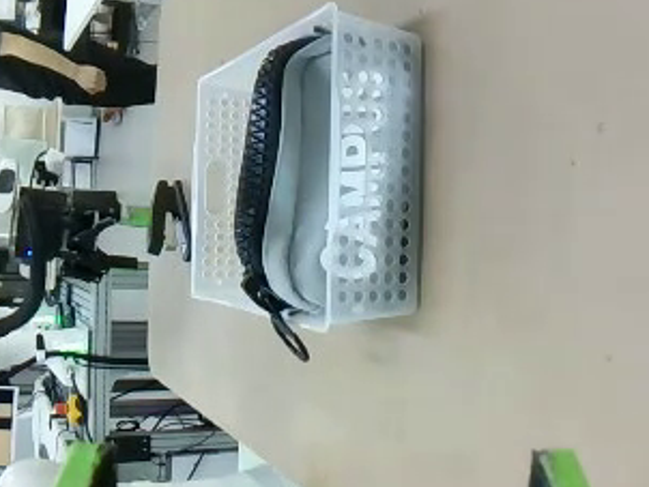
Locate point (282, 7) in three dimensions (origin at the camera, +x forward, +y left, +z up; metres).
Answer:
(0.856, 0.045, 0.266)

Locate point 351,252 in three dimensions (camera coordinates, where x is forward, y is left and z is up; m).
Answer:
(0.503, -0.018, -0.006)

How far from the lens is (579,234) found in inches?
16.24

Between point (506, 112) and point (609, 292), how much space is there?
0.137m

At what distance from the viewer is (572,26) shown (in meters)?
0.404

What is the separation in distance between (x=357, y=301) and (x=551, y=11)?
8.64 inches

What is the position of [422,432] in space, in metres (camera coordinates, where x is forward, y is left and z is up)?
(0.599, -0.078, -0.147)

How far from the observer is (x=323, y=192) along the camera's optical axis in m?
0.520

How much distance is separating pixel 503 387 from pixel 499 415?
0.020 meters

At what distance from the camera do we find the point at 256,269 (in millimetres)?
530

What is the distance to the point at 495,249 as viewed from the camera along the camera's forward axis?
49.3cm

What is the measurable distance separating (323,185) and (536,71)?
161mm

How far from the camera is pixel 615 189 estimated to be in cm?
38.3

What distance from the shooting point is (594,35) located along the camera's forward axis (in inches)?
15.26

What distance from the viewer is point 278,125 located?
52.3 cm

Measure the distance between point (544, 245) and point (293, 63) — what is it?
0.210m

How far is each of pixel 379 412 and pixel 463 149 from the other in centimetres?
26.6

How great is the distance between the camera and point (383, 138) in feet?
1.701
